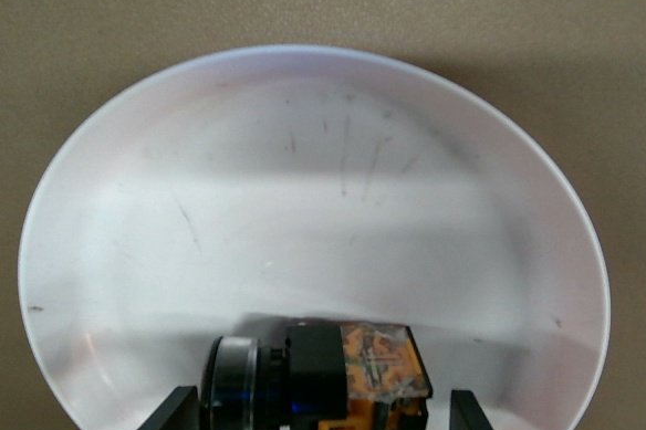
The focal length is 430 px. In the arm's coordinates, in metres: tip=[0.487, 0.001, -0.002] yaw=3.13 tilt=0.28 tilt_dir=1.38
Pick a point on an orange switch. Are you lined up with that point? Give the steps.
Orange switch: at (321, 397)
Going straight down, the gripper lands at: (328, 396)
Offset right in the image ≈ 0.003 m
Offset up in the image ≈ 0.030 m
Image right, in the arm's axes = (cos(yaw), sin(yaw)) = (cos(3.13), sin(3.13)) = (-1.000, 0.012)
Image up, in the arm's axes = (-sin(yaw), cos(yaw)) = (-0.012, -1.000)
Move = offset right × image right + offset up × image up = 0.003 × (-1.000, 0.012) + 0.030 × (-0.012, -1.000) = (-0.003, -0.030) m
Target = tip + move = (0.487, 0.001) + (-0.003, -0.030) = (0.484, -0.029) m
Distance to move = √((-0.003)² + (-0.030)²) = 0.030 m
Lined up (within 0.02 m)? 0.030 ≥ 0.02, so no
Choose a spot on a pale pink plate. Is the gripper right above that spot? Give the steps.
Pale pink plate: at (332, 198)
Going straight down, the gripper lands at: (328, 396)
Offset right in the image ≈ 0.004 m
Offset up in the image ≈ 0.080 m
Image right, in the arm's axes = (cos(yaw), sin(yaw)) = (cos(3.13), sin(3.13)) = (-1.000, 0.012)
Image up, in the arm's axes = (-sin(yaw), cos(yaw)) = (-0.012, -1.000)
Move = offset right × image right + offset up × image up = 0.004 × (-1.000, 0.012) + 0.080 × (-0.012, -1.000) = (-0.005, -0.080) m
Target = tip + move = (0.487, 0.001) + (-0.005, -0.080) = (0.482, -0.079) m
Distance to move = √((-0.005)² + (-0.080)²) = 0.080 m
Lined up (within 0.02 m)? 0.080 ≥ 0.02, so no
